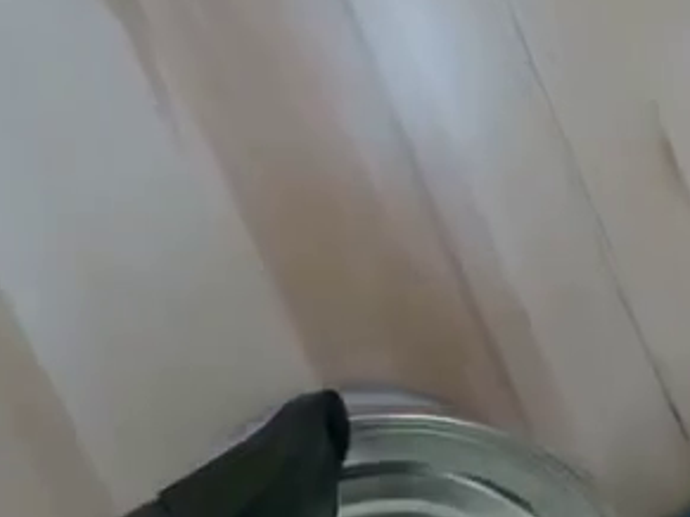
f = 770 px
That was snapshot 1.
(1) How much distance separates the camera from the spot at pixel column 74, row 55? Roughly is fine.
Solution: 146 millimetres
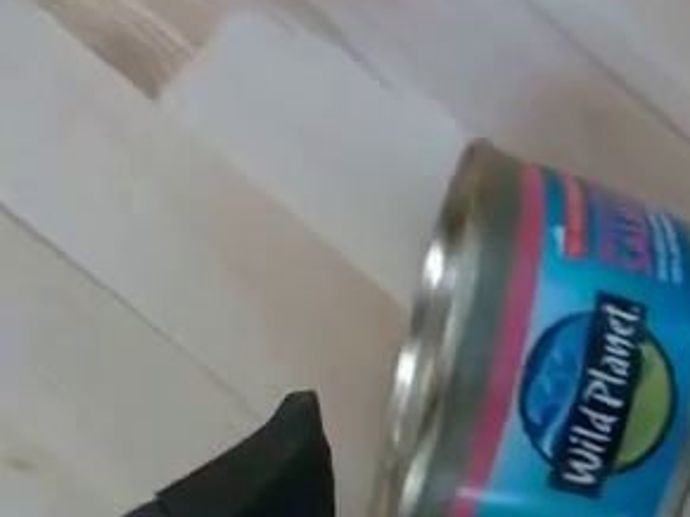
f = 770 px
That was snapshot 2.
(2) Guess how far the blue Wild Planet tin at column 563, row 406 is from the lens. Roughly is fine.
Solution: 110 millimetres
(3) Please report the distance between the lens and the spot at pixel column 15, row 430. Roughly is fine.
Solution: 207 millimetres
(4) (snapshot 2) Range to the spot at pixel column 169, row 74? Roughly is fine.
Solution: 201 millimetres
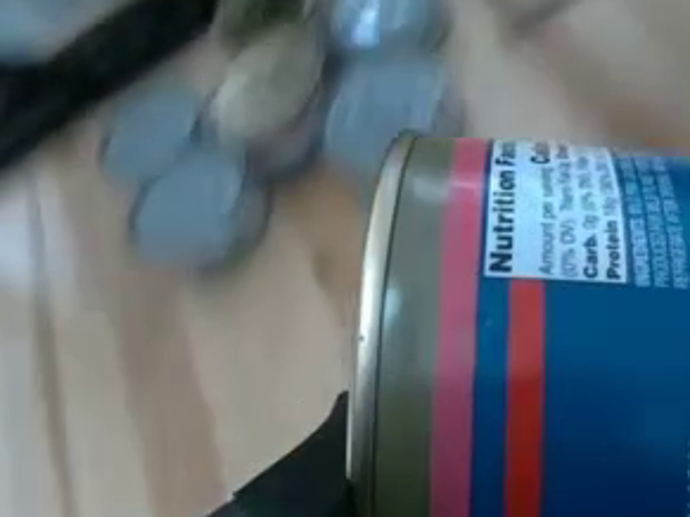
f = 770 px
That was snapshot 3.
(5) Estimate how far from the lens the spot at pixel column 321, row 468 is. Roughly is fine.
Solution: 83 millimetres
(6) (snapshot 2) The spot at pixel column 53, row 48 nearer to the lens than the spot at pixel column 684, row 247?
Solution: no
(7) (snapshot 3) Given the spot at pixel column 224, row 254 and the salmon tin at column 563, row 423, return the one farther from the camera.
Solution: the spot at pixel column 224, row 254
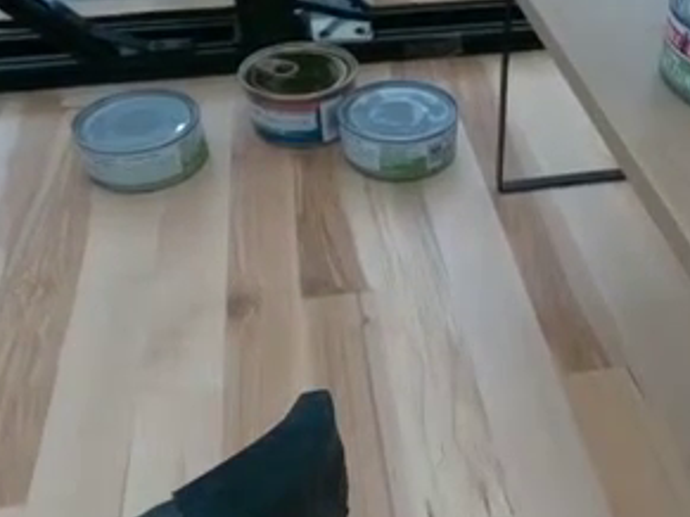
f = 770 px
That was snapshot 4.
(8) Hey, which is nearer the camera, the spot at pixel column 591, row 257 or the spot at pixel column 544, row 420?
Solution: the spot at pixel column 544, row 420
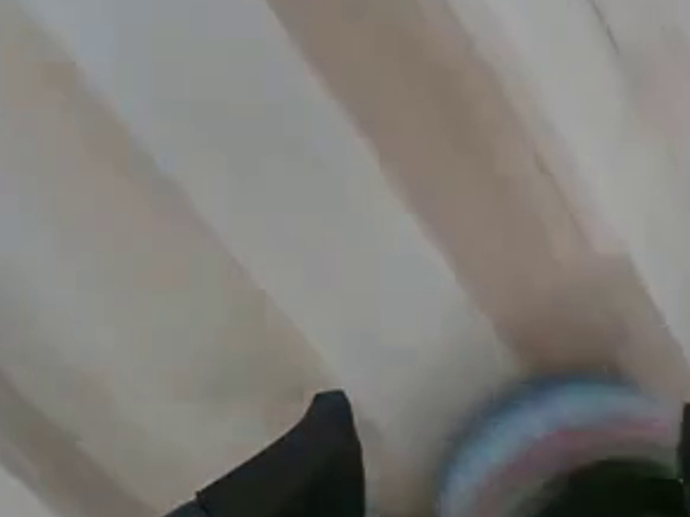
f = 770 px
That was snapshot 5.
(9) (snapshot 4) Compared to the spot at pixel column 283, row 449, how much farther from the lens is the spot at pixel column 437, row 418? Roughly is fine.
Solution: 296 millimetres
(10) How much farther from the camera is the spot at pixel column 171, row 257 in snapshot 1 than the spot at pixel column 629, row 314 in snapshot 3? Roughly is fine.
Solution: 67 millimetres
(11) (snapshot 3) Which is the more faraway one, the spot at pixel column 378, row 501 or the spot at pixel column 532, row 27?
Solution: the spot at pixel column 532, row 27
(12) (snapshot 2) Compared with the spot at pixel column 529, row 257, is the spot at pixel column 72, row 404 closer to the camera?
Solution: no
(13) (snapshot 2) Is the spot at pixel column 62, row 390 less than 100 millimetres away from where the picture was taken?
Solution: no
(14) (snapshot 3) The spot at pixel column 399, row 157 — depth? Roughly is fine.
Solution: 98 millimetres
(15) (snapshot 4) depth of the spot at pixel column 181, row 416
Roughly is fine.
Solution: 403 millimetres
